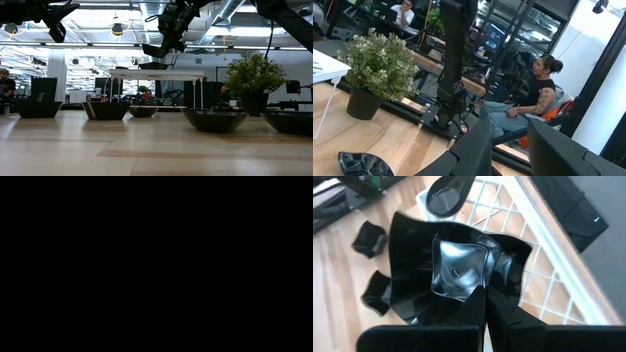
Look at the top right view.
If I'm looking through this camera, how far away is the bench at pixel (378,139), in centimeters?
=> Roughly 58.0 centimeters
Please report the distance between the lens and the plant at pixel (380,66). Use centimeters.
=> Roughly 56.2 centimeters
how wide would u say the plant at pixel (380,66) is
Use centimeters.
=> Roughly 15.5 centimeters
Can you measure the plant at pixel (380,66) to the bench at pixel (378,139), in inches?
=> Roughly 6.7 inches
